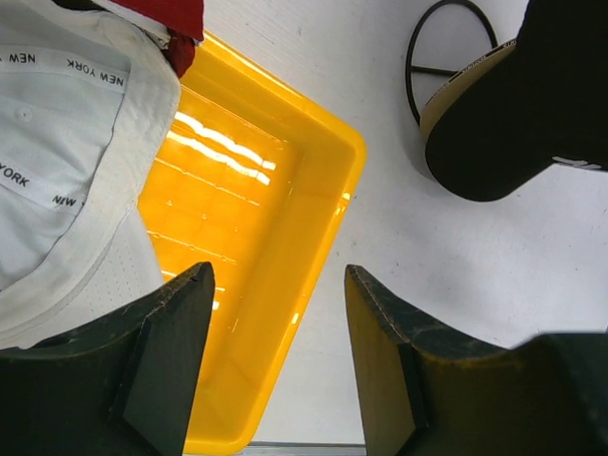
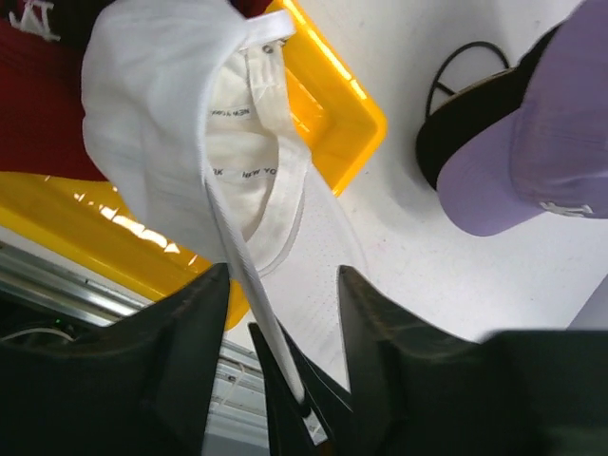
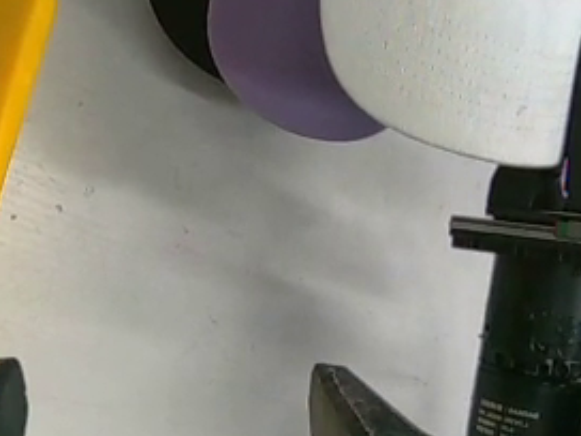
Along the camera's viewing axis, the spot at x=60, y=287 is 17 in out.
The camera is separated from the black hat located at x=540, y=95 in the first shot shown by 11 in.
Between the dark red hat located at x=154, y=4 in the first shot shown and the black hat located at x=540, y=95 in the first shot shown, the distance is 10 in.
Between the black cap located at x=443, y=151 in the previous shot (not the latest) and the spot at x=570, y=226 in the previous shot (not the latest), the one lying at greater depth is the spot at x=570, y=226 in the previous shot (not the latest).
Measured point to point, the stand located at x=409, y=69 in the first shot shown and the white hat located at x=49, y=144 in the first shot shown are 12 in apart.
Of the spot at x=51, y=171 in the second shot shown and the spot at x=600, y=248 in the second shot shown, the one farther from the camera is the spot at x=600, y=248 in the second shot shown.
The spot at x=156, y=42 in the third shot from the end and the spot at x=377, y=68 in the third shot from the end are 9 in apart.
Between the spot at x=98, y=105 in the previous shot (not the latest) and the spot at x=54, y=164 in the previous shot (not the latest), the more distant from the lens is the spot at x=54, y=164 in the previous shot (not the latest).
